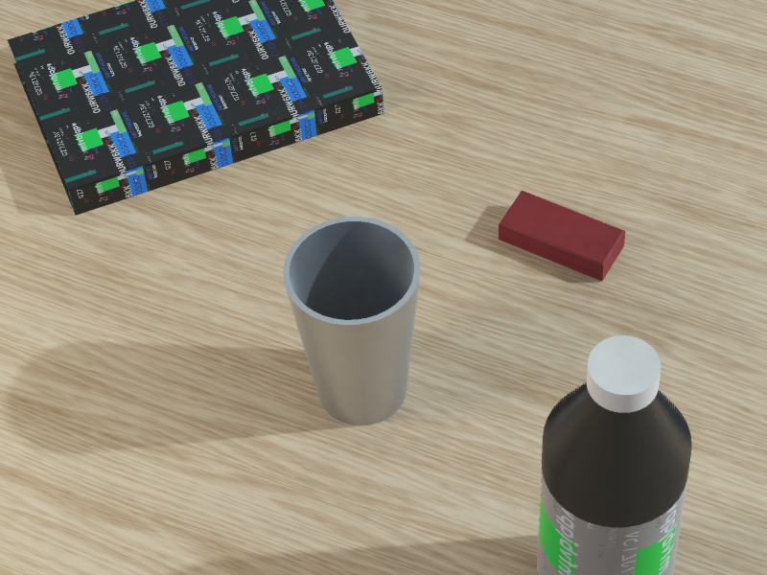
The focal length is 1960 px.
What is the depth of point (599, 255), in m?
1.07
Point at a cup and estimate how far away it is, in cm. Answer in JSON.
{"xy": [354, 288], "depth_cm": 101.1}
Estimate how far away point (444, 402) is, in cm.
103.1
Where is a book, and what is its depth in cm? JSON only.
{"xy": [188, 88], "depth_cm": 114.7}
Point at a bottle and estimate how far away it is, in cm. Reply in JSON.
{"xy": [614, 470], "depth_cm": 82.9}
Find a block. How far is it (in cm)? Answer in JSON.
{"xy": [562, 235], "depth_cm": 107.6}
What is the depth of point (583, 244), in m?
1.07
